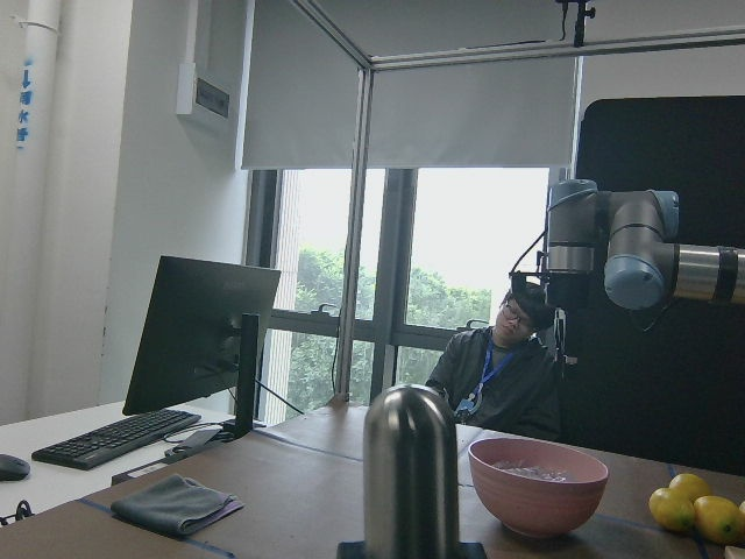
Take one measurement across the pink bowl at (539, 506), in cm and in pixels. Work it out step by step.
Real size ≈ 16.9 cm
Edge pixels: (472, 477), (599, 500)
Size in pixels = √((599 − 472)² + (500 − 477)²) = 129 px
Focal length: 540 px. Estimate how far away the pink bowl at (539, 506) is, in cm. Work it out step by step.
Distance = focal length × real size ÷ size in pixels = 540 × 16.9 ÷ 129 = 70.7 cm
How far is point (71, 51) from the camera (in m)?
2.352
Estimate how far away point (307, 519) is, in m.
0.746
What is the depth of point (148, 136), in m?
2.408
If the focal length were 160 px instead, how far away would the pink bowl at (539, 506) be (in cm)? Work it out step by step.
Distance = focal length × real size ÷ size in pixels = 160 × 16.9 ÷ 129 = 21.0 cm
